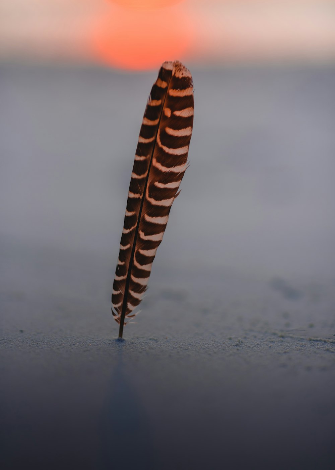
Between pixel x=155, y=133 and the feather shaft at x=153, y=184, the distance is 3cm.
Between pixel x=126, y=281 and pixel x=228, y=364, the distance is 7cm.
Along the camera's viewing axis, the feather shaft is 27cm out.
